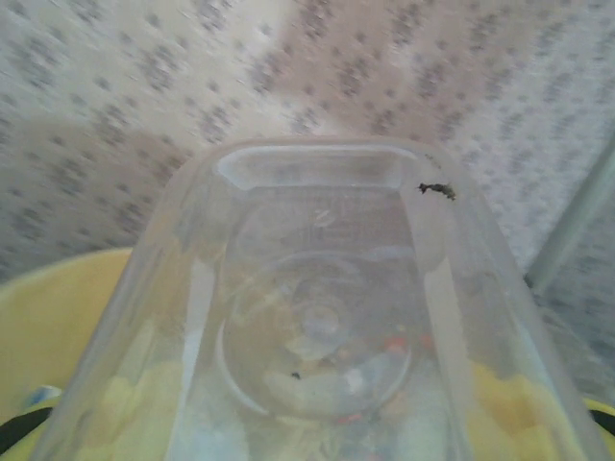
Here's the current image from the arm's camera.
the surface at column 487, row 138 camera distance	607mm.
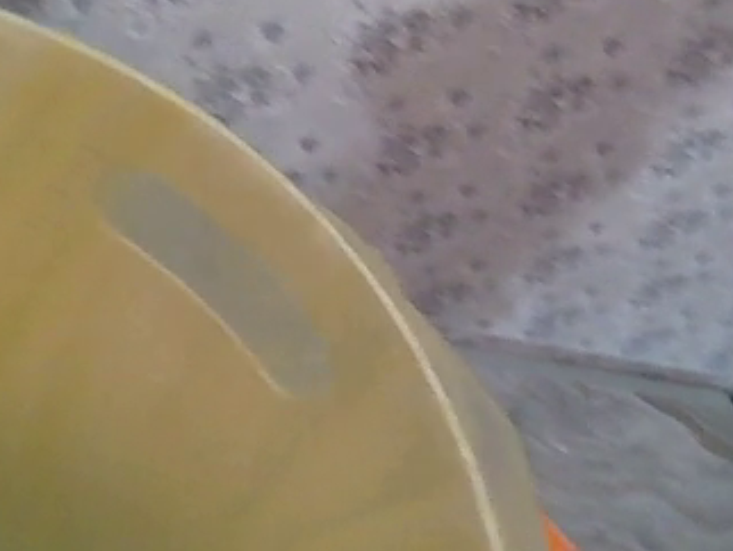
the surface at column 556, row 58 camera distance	484mm.
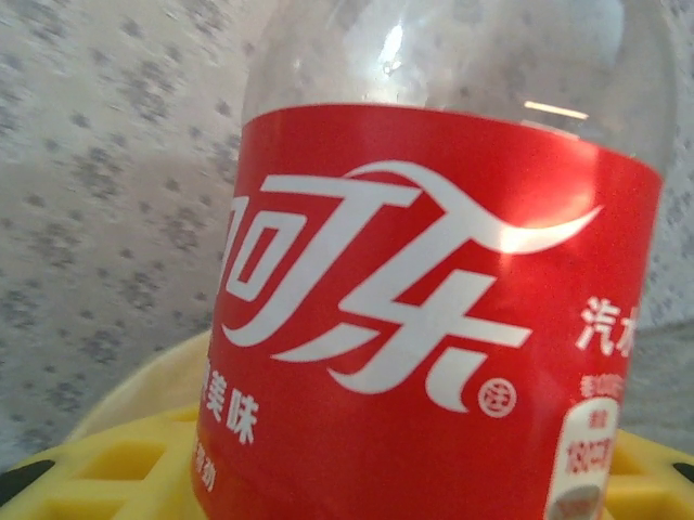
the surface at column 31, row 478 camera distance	60mm.
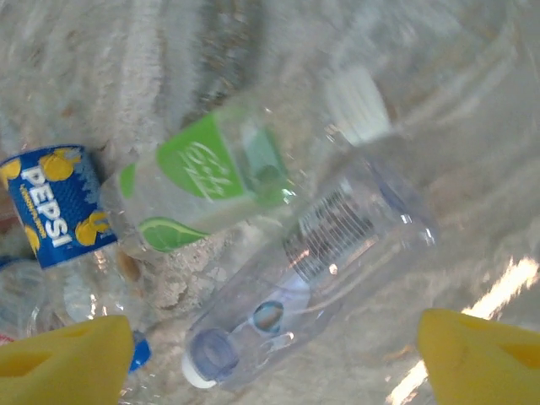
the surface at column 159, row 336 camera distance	284mm.
